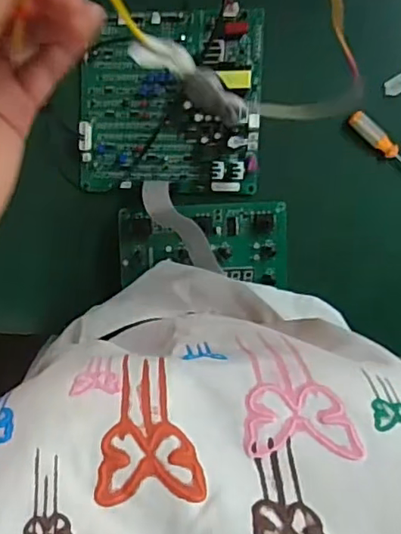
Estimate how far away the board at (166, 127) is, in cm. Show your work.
Opposite edges: (181, 10), (181, 193)
Actual size: about 17.8 cm
Size in pixels = 193 - 10 = 183 px
Focal length: about 570 px
Distance from the camera = focal length * actual size / size in pixels = 570 * 17.8 / 183 = 55.4 cm
